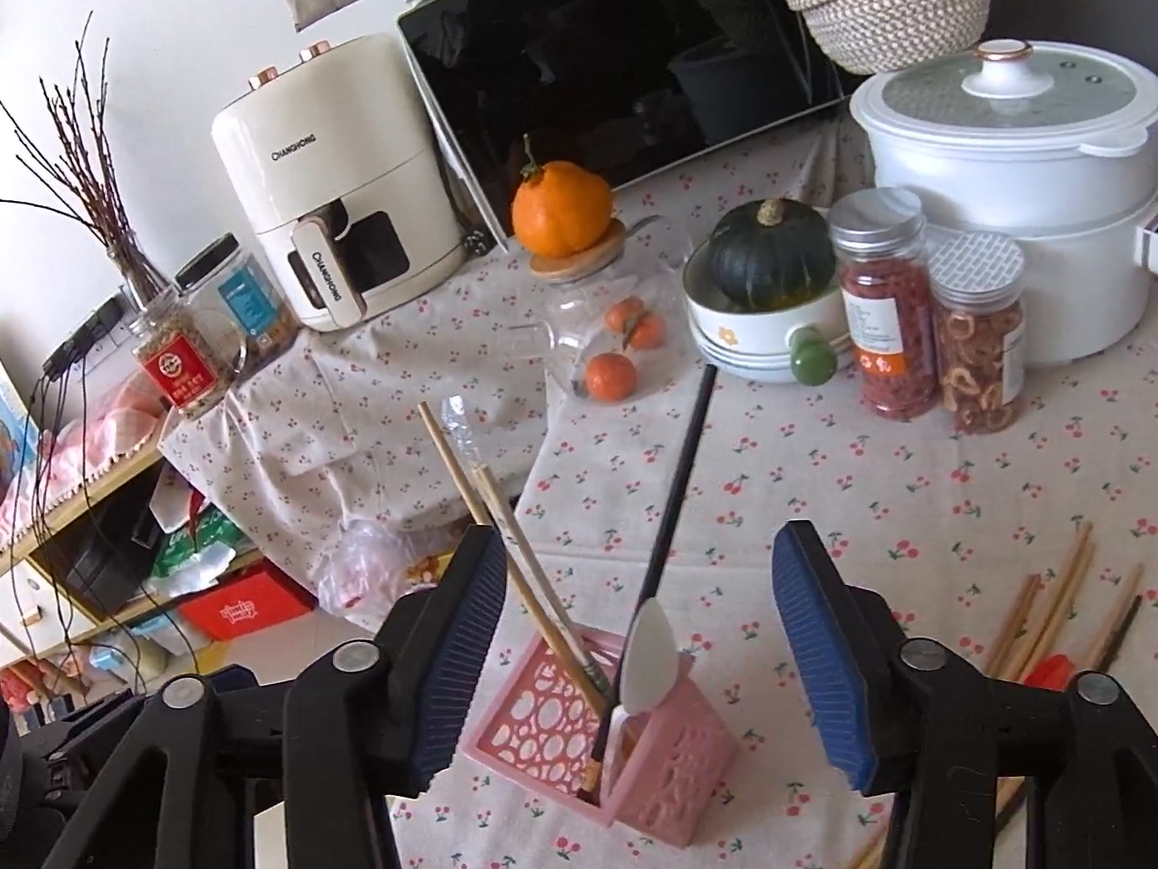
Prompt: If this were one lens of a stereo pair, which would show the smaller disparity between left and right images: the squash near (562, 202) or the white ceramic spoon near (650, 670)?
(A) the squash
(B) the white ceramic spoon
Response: (A)

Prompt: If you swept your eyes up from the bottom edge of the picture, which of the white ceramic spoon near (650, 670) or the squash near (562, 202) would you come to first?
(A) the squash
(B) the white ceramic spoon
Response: (B)

